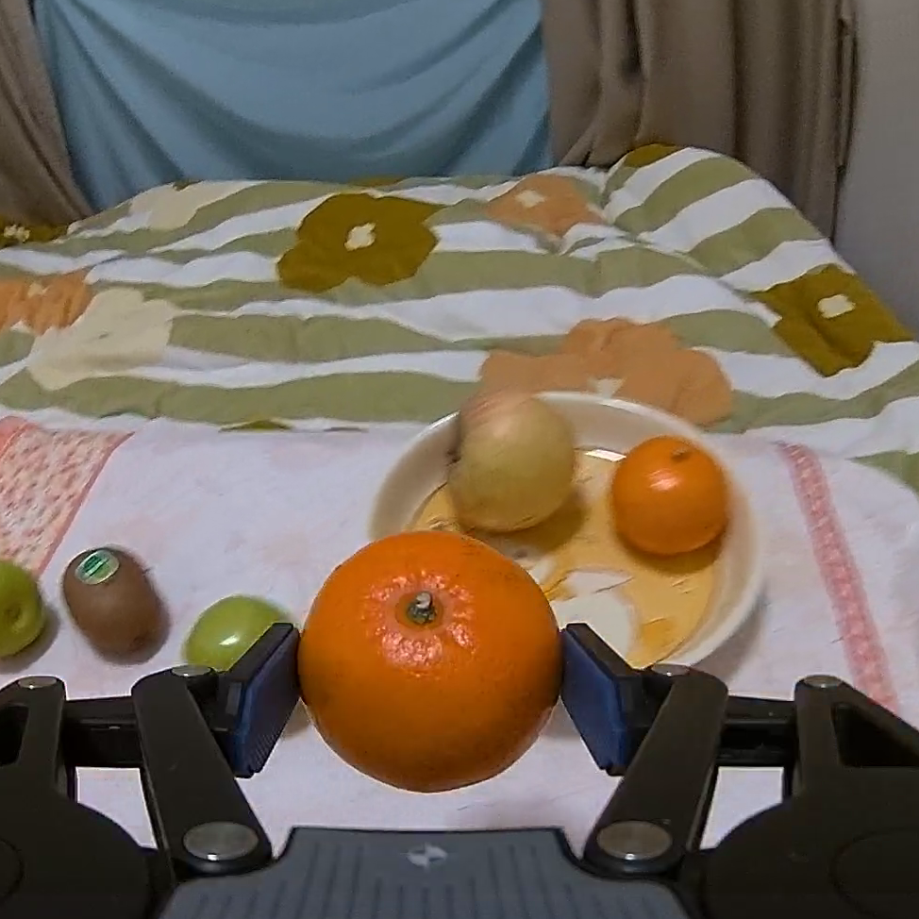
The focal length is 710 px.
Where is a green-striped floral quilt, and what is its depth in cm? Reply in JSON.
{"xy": [223, 305], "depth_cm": 98.7}
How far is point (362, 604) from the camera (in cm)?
12.5
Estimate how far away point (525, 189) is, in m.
1.159
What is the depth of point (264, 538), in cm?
39.0
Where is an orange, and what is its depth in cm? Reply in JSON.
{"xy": [432, 641], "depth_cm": 11.8}
